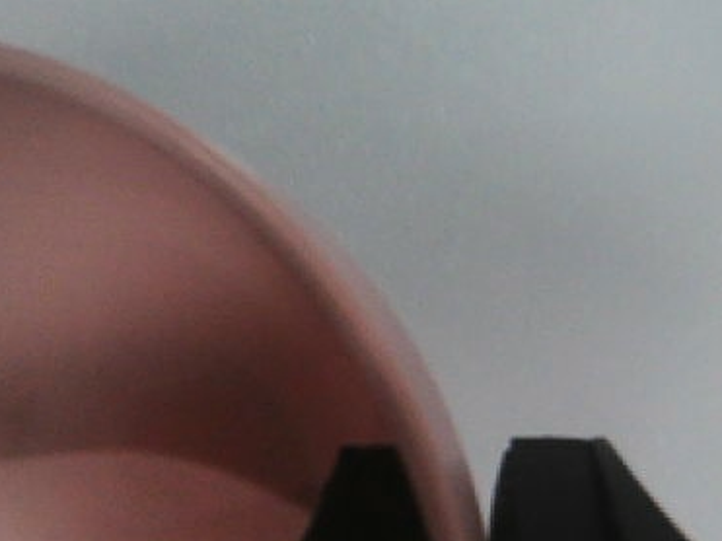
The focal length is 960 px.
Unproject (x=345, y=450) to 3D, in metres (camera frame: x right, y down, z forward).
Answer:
(-0.002, 0.021, 0.113)

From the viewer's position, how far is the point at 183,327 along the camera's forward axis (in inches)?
5.88

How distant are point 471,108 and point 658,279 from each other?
7.3 cm

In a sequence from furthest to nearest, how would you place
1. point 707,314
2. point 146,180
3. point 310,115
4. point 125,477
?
point 310,115
point 707,314
point 125,477
point 146,180

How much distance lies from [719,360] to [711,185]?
0.163ft

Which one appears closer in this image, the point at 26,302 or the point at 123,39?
the point at 26,302

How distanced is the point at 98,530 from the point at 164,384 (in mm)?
25

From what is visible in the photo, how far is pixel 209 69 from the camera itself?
28.7 cm

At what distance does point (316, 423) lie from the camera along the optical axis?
0.487 feet

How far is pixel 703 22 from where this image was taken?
27.2 centimetres

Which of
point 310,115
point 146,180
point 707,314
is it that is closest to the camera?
point 146,180

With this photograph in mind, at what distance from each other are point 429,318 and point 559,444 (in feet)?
0.520

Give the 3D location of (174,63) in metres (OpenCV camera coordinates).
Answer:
(-0.055, -0.061, 0.289)

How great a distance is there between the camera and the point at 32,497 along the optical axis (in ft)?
0.520

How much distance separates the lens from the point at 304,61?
28.3 cm

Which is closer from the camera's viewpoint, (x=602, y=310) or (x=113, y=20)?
(x=602, y=310)

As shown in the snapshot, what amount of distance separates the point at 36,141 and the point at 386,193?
0.153m

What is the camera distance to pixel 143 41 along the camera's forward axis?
29.2 cm

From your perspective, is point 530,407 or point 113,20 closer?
point 530,407

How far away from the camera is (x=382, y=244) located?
0.273m

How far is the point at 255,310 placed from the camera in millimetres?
146

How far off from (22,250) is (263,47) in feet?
0.519

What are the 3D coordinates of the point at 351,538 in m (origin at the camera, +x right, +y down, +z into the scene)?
(-0.001, 0.026, 0.095)
